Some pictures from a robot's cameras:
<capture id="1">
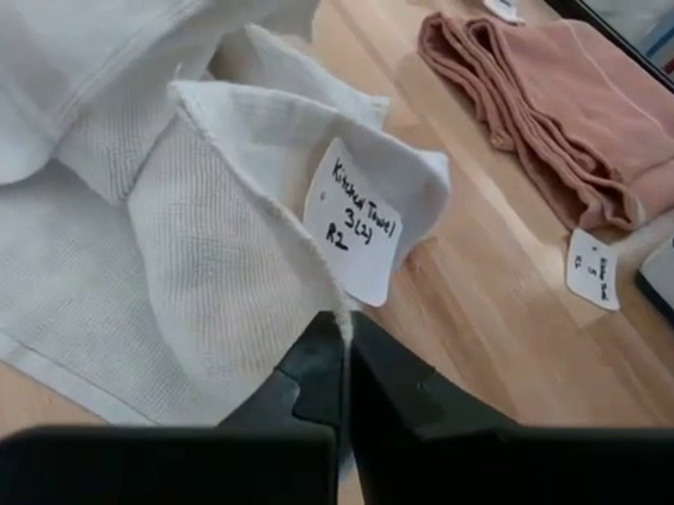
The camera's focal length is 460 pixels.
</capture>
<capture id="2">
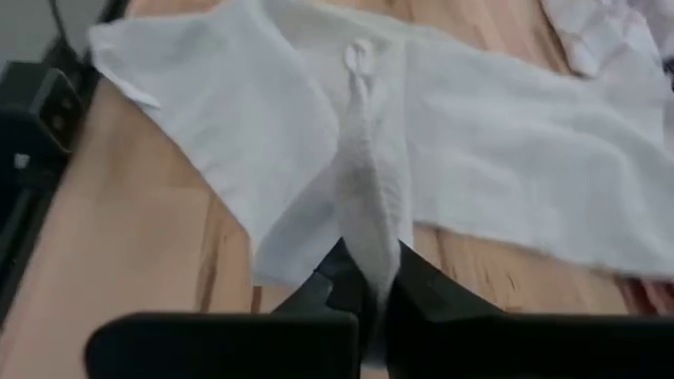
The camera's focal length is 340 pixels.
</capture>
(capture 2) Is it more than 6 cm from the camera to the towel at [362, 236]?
yes
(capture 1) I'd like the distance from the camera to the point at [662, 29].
Close to 232.6 cm.
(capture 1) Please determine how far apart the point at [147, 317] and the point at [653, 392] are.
Somewhere around 26.4 cm.
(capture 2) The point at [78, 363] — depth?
18.7 cm.
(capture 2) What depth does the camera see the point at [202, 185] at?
About 25.6 cm from the camera.
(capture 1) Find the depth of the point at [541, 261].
About 28.2 cm from the camera.
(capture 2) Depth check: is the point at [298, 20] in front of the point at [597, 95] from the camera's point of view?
yes
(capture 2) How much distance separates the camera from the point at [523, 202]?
Depth: 33.0 cm.
